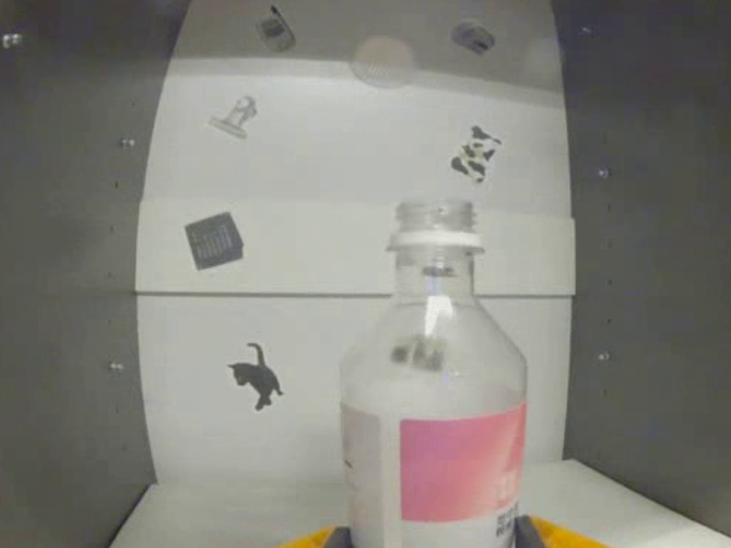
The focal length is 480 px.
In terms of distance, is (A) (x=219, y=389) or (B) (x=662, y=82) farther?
(A) (x=219, y=389)

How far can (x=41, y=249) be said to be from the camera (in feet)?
0.626

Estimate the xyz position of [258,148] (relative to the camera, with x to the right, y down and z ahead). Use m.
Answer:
(-0.088, -0.114, 0.361)

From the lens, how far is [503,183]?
0.387 m

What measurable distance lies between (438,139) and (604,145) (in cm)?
14.2

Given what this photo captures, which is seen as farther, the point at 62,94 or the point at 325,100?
the point at 325,100

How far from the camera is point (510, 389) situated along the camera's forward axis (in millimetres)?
115

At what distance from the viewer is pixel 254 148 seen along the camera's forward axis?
0.360 m

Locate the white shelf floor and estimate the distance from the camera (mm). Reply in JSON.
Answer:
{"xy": [201, 534], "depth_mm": 254}

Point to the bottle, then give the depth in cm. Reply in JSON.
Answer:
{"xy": [437, 459], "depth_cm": 10.9}

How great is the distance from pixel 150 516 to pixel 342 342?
0.214m

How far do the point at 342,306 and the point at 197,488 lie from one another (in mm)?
209

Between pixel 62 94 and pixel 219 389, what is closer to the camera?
pixel 62 94

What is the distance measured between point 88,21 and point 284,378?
31.1cm

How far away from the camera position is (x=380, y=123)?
376 mm

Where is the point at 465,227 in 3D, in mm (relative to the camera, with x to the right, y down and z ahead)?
(27, -14, 125)

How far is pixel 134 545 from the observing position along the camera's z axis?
8.79 inches

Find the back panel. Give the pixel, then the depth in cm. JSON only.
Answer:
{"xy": [365, 139], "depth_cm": 37.4}

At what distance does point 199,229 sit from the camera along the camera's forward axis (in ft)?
1.145

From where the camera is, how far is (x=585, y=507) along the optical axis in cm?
27.2
